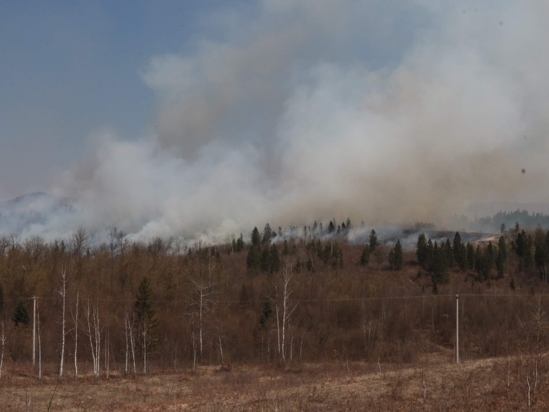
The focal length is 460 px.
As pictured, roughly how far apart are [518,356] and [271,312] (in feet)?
159

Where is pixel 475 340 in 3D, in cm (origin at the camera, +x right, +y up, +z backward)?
(3118, -2096, -7242)

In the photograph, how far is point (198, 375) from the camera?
4528cm

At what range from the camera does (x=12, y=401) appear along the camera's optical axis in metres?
28.7

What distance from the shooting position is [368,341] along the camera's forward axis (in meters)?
73.5

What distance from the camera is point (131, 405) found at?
27880 millimetres

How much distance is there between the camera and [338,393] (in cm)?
2653

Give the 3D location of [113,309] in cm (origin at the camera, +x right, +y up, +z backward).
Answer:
(-2636, -1702, -7530)

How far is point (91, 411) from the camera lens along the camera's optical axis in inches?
996

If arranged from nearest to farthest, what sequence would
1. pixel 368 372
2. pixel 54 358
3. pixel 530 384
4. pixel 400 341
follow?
pixel 530 384, pixel 368 372, pixel 54 358, pixel 400 341

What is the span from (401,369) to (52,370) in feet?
114

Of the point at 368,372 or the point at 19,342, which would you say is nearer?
the point at 368,372

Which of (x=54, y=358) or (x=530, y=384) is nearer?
(x=530, y=384)

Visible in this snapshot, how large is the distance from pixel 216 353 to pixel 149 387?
84.9ft

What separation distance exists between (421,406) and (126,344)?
3531 cm

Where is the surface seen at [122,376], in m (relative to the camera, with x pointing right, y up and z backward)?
(-14.85, -16.59, -44.80)

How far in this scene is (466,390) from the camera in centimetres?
2346

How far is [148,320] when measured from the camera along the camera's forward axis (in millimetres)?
59843

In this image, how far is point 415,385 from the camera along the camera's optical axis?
2661 cm

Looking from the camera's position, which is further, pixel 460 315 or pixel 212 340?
pixel 460 315

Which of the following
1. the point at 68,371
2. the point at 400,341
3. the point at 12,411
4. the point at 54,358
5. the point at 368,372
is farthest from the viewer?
the point at 400,341

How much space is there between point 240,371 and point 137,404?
69.1 feet

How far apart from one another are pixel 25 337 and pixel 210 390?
3804 centimetres
